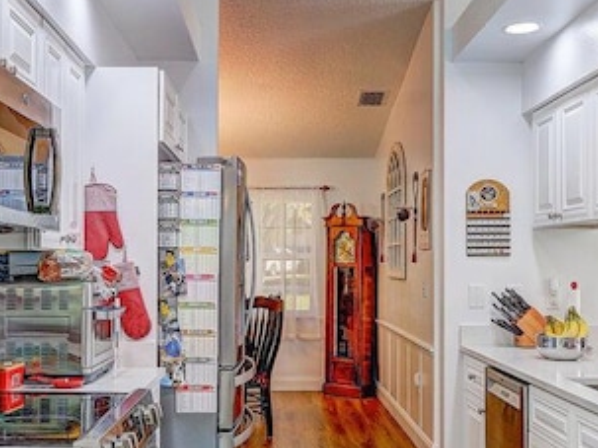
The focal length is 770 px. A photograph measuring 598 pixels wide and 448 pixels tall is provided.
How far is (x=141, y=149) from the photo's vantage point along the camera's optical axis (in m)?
3.00

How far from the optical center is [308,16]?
17.9 feet

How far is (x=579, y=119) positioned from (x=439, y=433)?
191 centimetres

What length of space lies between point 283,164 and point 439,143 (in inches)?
158

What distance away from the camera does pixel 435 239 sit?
14.6 ft

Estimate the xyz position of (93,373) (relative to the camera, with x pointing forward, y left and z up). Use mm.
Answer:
(2480, 680, -496)

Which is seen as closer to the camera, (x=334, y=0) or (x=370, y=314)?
(x=334, y=0)

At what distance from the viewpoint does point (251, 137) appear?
7.69 meters

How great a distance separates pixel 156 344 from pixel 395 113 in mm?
4326

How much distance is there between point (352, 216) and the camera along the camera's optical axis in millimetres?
7689

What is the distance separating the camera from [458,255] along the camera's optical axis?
4056 millimetres

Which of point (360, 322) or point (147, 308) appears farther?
point (360, 322)

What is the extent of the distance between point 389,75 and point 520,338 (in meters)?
3.09

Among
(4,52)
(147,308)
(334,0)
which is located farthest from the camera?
(334,0)

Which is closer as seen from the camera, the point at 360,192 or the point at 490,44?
the point at 490,44

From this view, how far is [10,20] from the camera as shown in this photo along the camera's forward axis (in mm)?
2196

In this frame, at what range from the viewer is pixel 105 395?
2252 mm

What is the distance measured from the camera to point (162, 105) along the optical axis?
307 cm

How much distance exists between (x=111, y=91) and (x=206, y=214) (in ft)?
1.99

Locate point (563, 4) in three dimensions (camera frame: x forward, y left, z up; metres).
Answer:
(3.34, -1.10, 0.91)

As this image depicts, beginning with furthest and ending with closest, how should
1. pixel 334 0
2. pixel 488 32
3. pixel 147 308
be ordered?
pixel 334 0 > pixel 488 32 > pixel 147 308

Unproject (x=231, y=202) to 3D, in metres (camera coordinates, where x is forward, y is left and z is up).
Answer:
(3.12, 0.28, 0.09)

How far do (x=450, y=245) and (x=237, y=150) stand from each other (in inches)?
170
